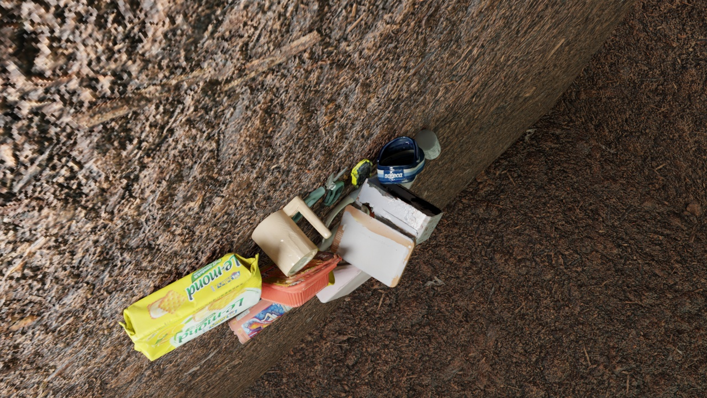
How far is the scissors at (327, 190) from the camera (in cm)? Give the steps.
Edge pixels: (291, 218), (347, 169)
Real size across the line of sight ≈ 15.7 cm
Apparent size = sqrt((347 - 291)^2 + (218 - 169)^2) = 74 px
Focal length ≈ 510 px
Depth = focal length * real size / apparent size = 510 * 15.7 / 74 = 108.2 cm
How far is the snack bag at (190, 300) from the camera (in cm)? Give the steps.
Edge pixels: (130, 339), (258, 269)
Real size across the line of sight ≈ 25.1 cm
Apparent size = sqrt((258 - 130)^2 + (339 - 269)^2) = 146 px
Depth = focal length * real size / apparent size = 510 * 25.1 / 146 = 87.7 cm
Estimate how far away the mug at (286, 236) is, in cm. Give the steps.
Edge pixels: (269, 256), (315, 214)
Real size across the line of sight ≈ 12.2 cm
Apparent size = sqrt((315 - 269)^2 + (256 - 214)^2) = 62 px
Depth = focal length * real size / apparent size = 510 * 12.2 / 62 = 100.4 cm
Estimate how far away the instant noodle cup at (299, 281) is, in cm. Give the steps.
Edge pixels: (262, 282), (341, 260)
Real size across the line of sight ≈ 17.5 cm
Apparent size = sqrt((341 - 262)^2 + (282 - 260)^2) = 82 px
Depth = focal length * real size / apparent size = 510 * 17.5 / 82 = 108.8 cm
